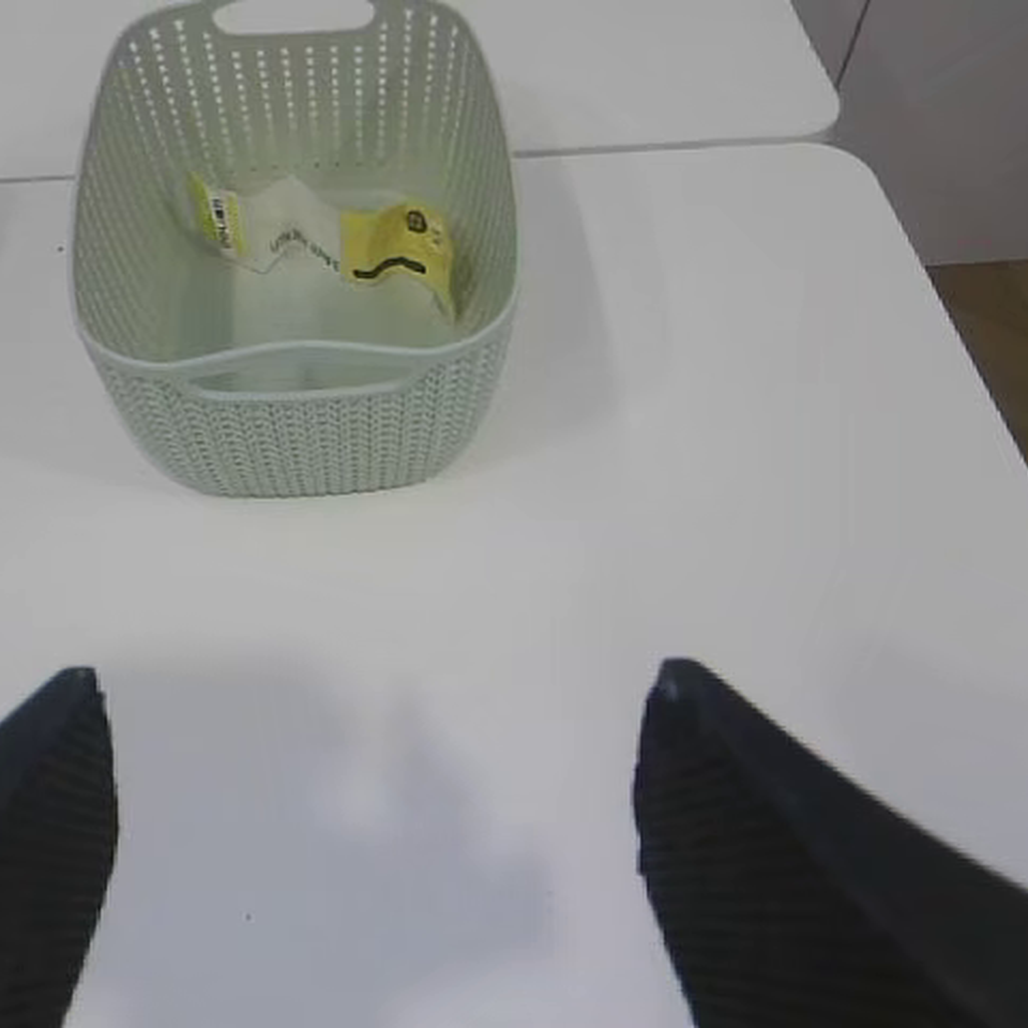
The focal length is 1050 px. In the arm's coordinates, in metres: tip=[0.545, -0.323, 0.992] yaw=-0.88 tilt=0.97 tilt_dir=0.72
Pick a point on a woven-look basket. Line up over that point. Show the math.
Woven-look basket: at (311, 429)
Where the gripper would land: (389, 947)
Gap right in the image ≈ -0.022 m
Gap up in the image ≈ 0.157 m
Image right, in the arm's axes = (cos(yaw), sin(yaw)) = (cos(-0.88), sin(-0.88)) = (0.637, -0.771)
Image up, in the arm's axes = (-sin(yaw), cos(yaw)) = (0.771, 0.637)
Move = gap right × image right + gap up × image up = -0.022 × (0.637, -0.771) + 0.157 × (0.771, 0.637) = (0.107, 0.117) m
New position = tip + move = (0.545, -0.323) + (0.107, 0.117) = (0.652, -0.206) m
Length of the move = √(0.107² + 0.117²) = 0.159 m
Lined up before moving (within 0.02 m)? 0.159 ≥ 0.02, so no
